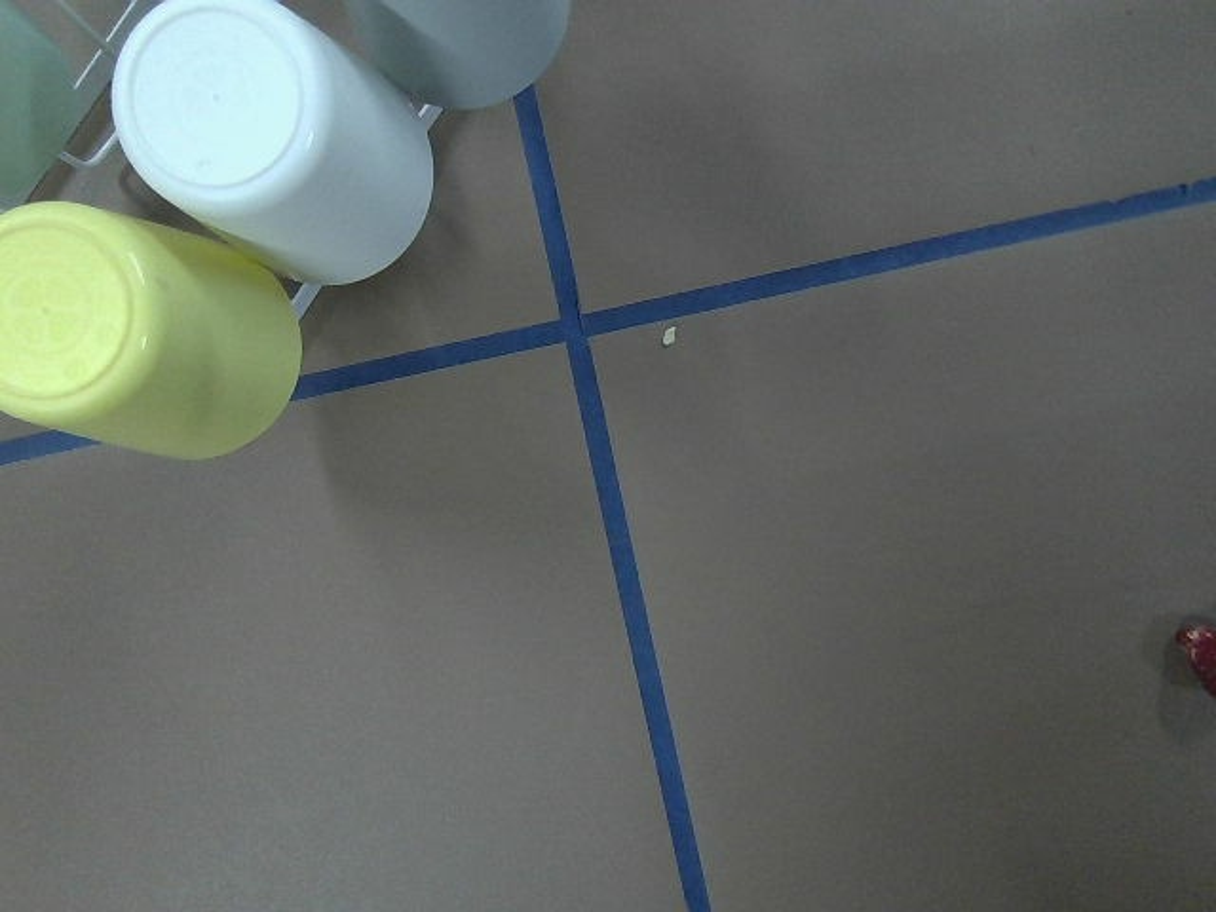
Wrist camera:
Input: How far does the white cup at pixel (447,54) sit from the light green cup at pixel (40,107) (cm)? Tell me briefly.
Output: Around 15.4cm, point to point.
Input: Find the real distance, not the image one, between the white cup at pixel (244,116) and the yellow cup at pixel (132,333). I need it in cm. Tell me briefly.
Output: I get 6.1cm.
